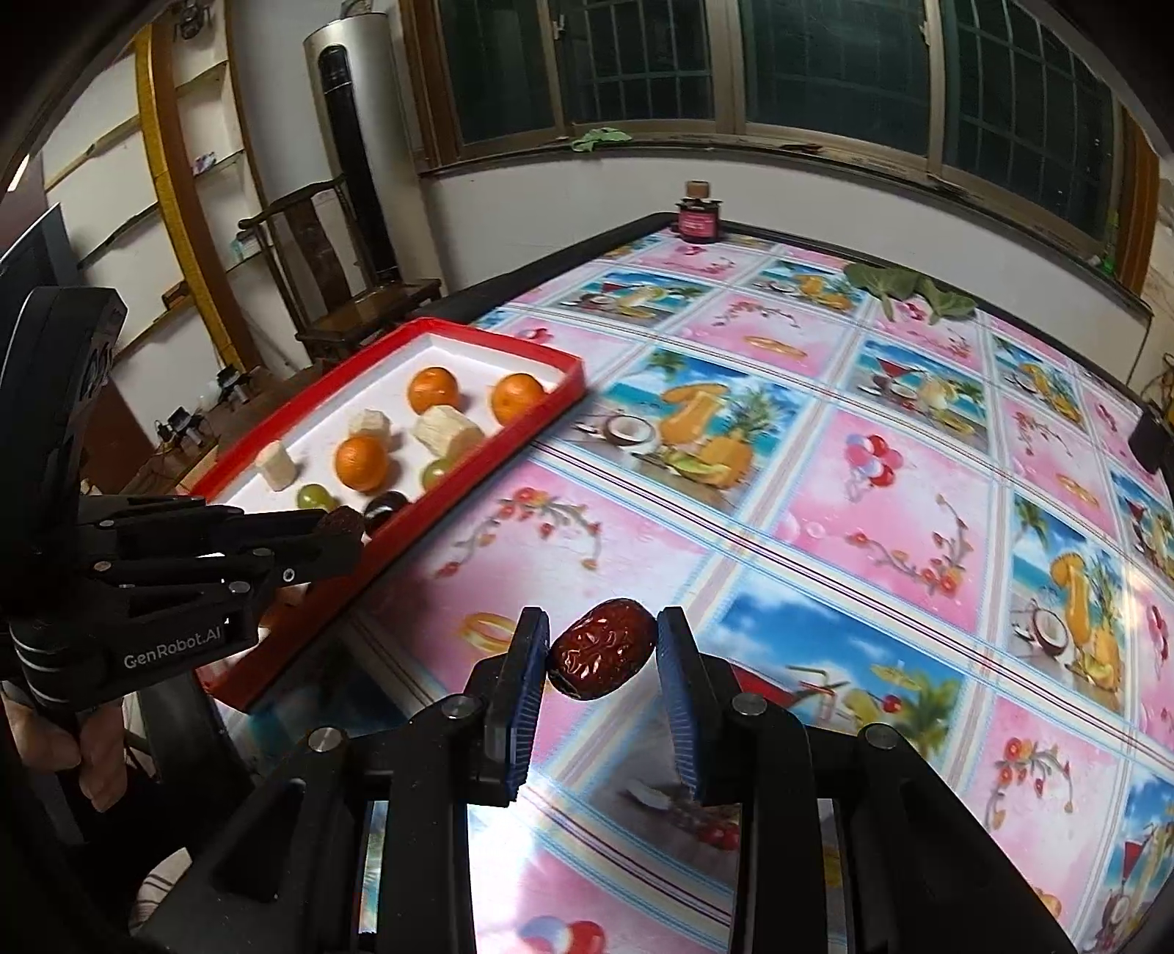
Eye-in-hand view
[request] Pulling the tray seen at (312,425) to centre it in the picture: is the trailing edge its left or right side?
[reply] left
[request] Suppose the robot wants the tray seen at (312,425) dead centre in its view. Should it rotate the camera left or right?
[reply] left
